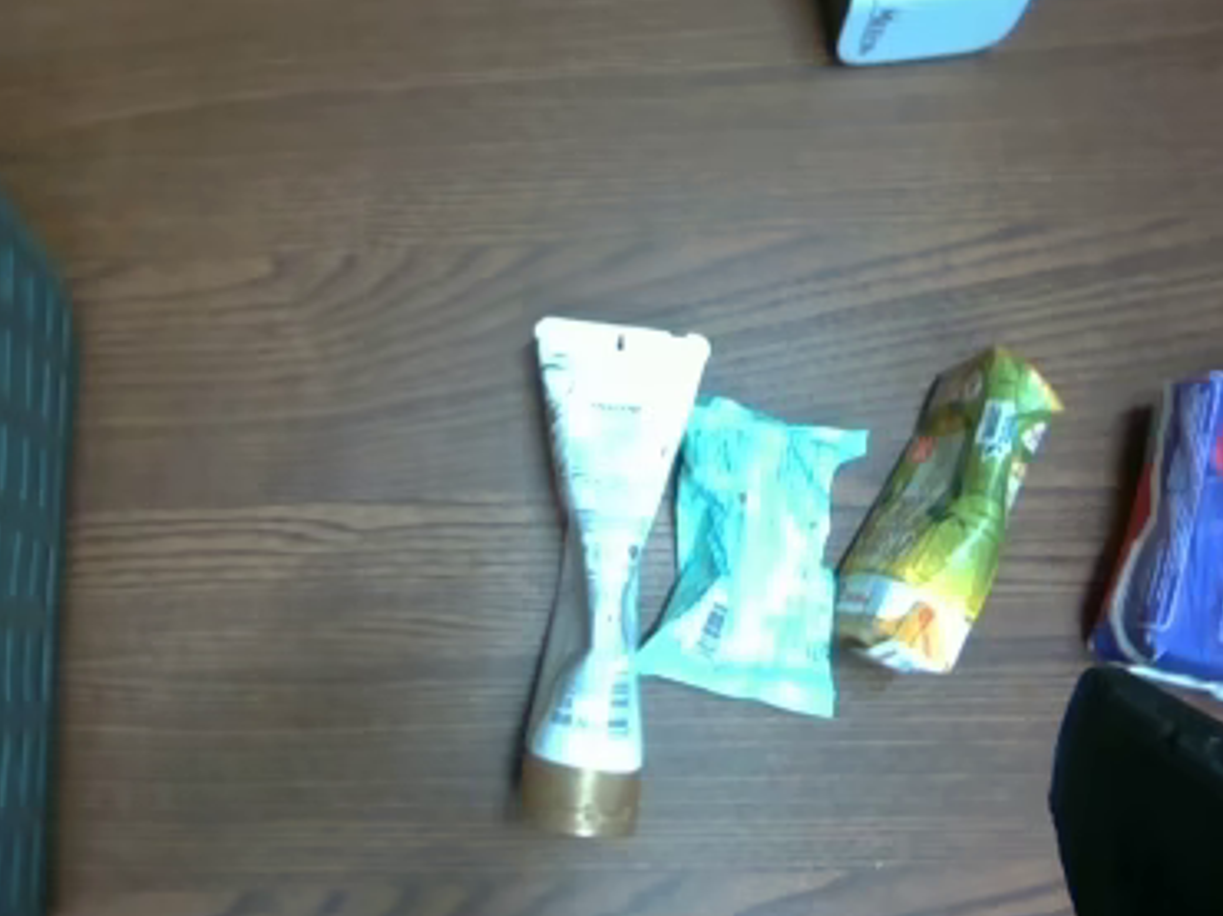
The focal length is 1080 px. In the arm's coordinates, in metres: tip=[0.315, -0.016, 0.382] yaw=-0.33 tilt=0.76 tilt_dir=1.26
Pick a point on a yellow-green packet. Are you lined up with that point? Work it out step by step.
Yellow-green packet: at (920, 560)
Spot straight below the gripper: (484, 688)
Gap right in the image ≈ 0.172 m
Gap up in the image ≈ 0.050 m
Image right, in the arm's axes = (cos(yaw), sin(yaw)) = (cos(-0.33), sin(-0.33)) = (0.946, -0.324)
Image up, in the arm's axes = (-sin(yaw), cos(yaw)) = (0.324, 0.946)
Move = gap right × image right + gap up × image up = 0.172 × (0.946, -0.324) + 0.050 × (0.324, 0.946) = (0.179, -0.008) m
Target = tip + move = (0.315, -0.016) + (0.179, -0.008) = (0.494, -0.024) m
Distance to move = √(0.179² + (-0.008)²) = 0.179 m
Lined up (within 0.02 m)? 0.179 ≥ 0.02, so no
